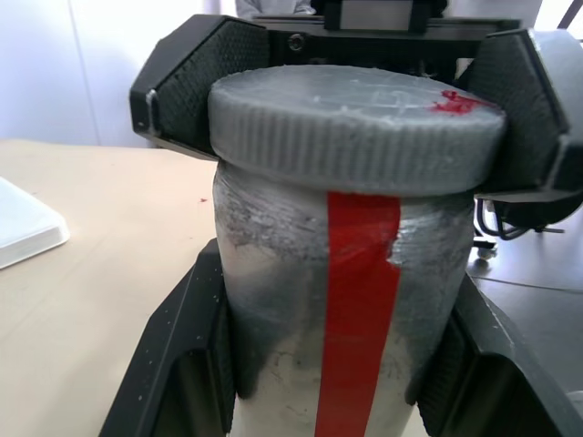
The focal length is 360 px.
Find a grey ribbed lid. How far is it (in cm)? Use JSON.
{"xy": [322, 127], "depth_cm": 5.0}
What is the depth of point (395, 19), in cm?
9.4
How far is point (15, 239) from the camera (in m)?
0.36
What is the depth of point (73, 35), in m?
0.81
